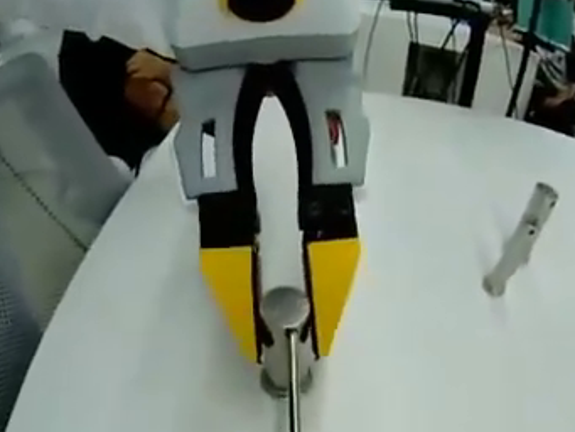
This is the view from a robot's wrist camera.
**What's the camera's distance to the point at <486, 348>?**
Approx. 182 mm.

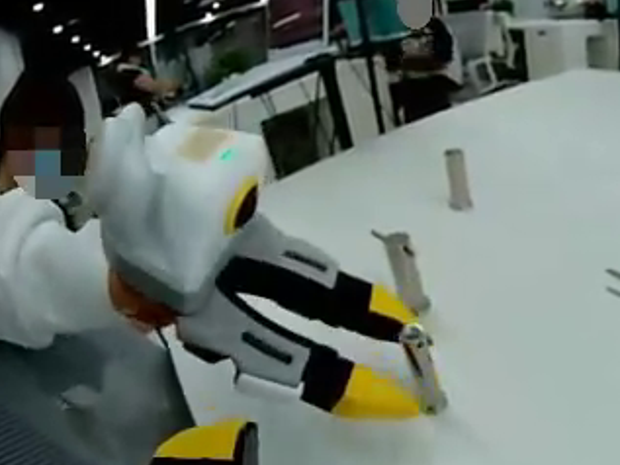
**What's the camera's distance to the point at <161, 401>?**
Approx. 318 mm.

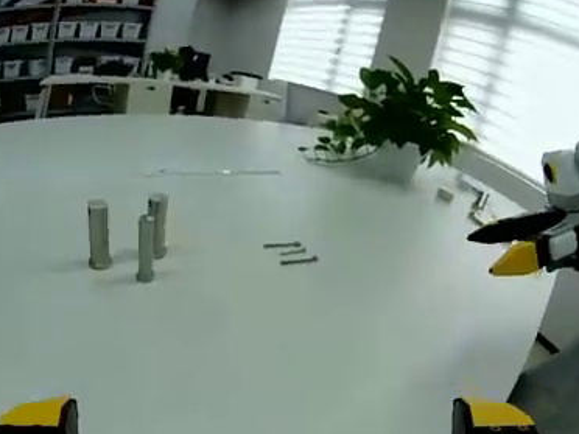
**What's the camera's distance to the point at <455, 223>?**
Approx. 744 mm.

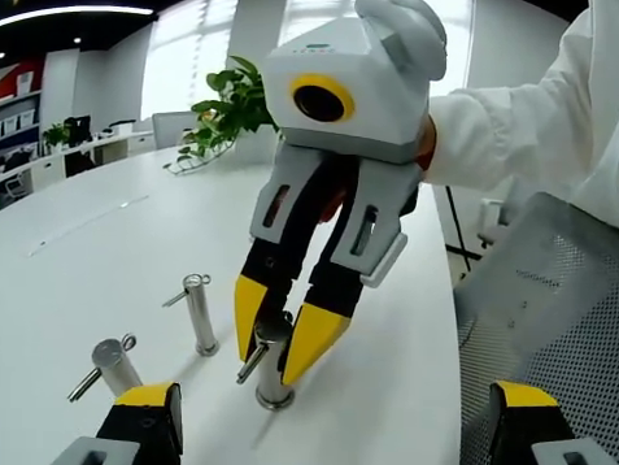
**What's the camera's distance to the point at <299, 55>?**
Approx. 92 mm.

